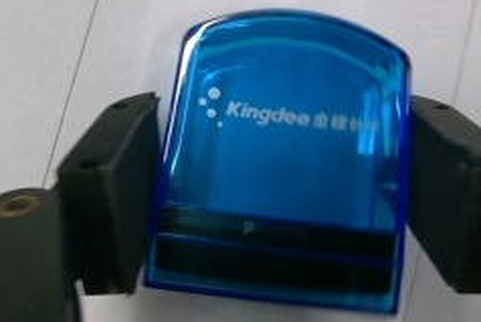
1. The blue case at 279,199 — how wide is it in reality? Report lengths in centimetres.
4.9 centimetres
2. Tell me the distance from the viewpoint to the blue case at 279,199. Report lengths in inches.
3.4 inches
